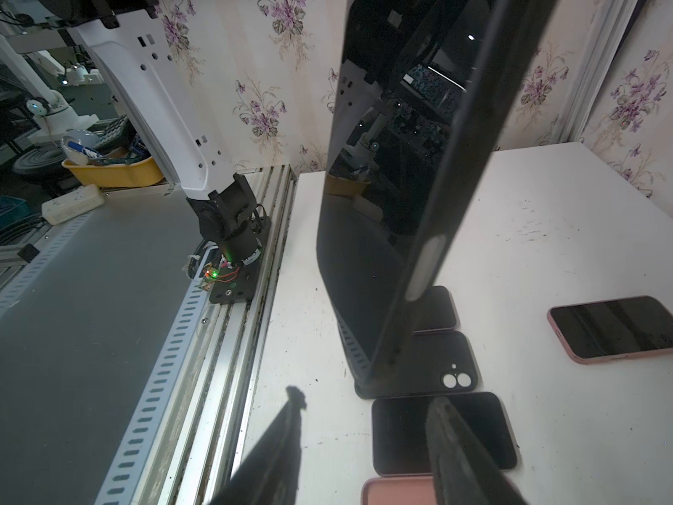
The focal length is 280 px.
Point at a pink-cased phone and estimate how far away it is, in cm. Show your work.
Position in the image: (619, 329)
Edges: (617, 299), (625, 358)
Size in the image = √((625 - 617)² + (358 - 299)²) = 60 px
Actual size ≈ 8.1 cm
Distance from the camera = focal length · actual size / size in the image = 280 · 8.1 / 60 = 37.8 cm
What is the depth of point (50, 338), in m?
0.445
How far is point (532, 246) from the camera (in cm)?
48.8
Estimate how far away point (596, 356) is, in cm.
34.7
